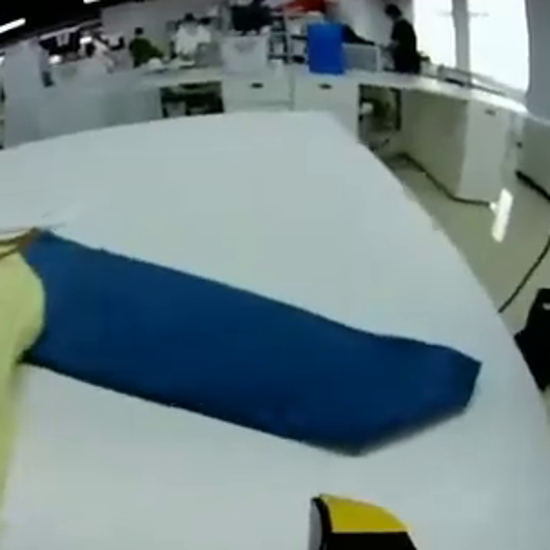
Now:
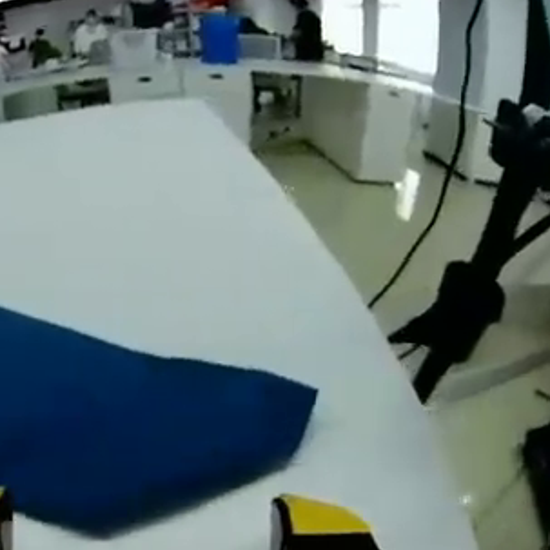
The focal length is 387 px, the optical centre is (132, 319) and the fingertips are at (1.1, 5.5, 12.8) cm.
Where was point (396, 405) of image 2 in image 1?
[524, 388]
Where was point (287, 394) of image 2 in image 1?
[458, 368]
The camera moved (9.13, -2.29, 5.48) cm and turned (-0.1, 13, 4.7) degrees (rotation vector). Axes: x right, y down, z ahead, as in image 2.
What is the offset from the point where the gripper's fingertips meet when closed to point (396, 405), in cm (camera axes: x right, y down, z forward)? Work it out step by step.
Same point in image 1: (524, 388)
Lens distortion: too large to triangulate
Depth by eye ≈ 16.0 cm
Right of the camera ≈ 13.4 cm
Down from the camera ≈ 4.4 cm
From the fingertips = (right, down, depth) − fingertips = (13.4, 4.4, 16.0) − (1.1, 5.5, 12.8) = (12.3, -1.1, 3.2) cm
Would closing now pinch that exact spot? no
